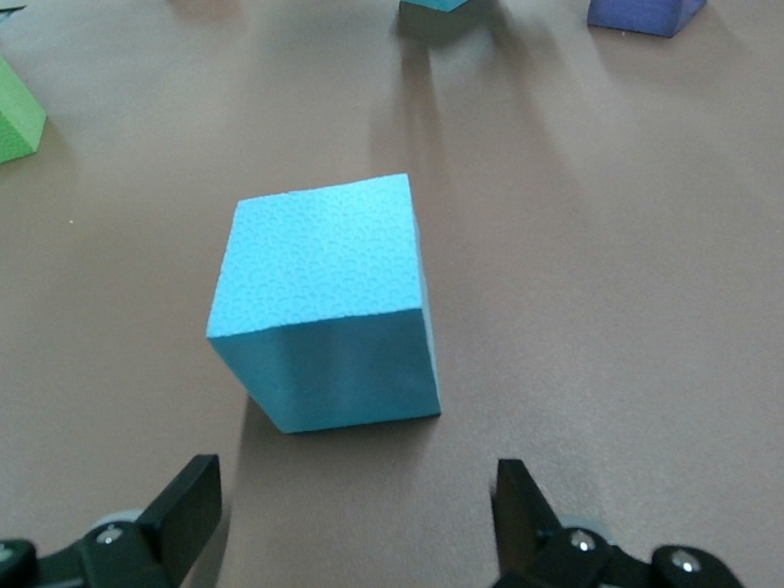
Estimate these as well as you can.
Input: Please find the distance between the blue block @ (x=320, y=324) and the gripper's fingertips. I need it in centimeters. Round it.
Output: I'd put it at 6 centimeters.
